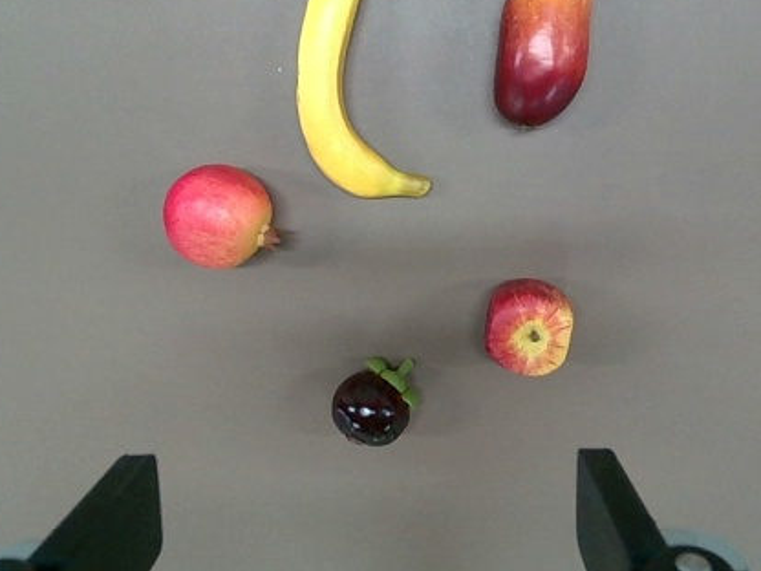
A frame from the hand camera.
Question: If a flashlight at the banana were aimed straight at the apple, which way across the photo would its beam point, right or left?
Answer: right

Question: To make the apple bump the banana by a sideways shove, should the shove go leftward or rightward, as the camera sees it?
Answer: leftward

